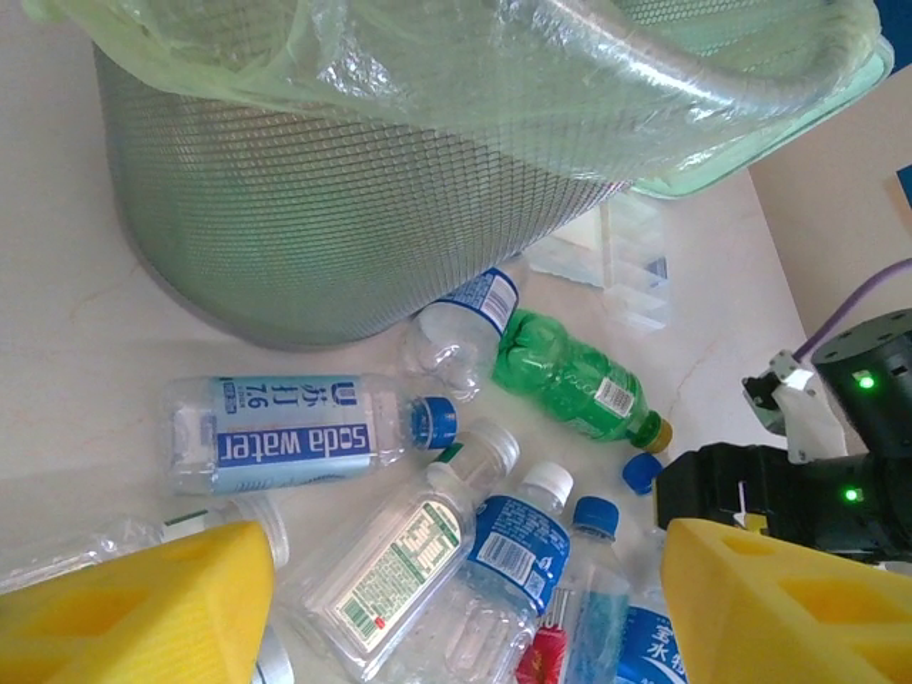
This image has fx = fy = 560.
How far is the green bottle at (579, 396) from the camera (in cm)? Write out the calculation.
True span ≈ 5.6 cm
Endpoints: (565, 422), (605, 355)
Apparent span = √((605 − 565)² + (422 − 355)²) = 78 px
Distance from the camera = focal length × true span ÷ apparent span = 560 × 5.6 ÷ 78 = 40.2 cm
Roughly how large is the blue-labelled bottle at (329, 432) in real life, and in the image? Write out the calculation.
True span ≈ 15.8 cm
Endpoints: (166, 437), (457, 429)
Apparent span = √((457 − 166)² + (437 − 429)²) = 291 px
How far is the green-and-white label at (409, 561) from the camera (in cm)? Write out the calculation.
True span ≈ 7.7 cm
Endpoints: (350, 632), (451, 513)
Apparent span = √((451 − 350)² + (632 − 513)²) = 156 px
Distance from the camera = focal length × true span ÷ apparent span = 560 × 7.7 ÷ 156 = 27.6 cm
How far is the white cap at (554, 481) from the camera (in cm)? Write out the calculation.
True span ≈ 3.0 cm
Endpoints: (531, 468), (571, 491)
Apparent span = √((571 − 531)² + (491 − 468)²) = 46 px
Distance from the camera = focal length × true span ÷ apparent span = 560 × 3.0 ÷ 46 = 36.5 cm
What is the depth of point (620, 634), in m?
0.35
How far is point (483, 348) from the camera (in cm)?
35.5
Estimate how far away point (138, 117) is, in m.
0.20
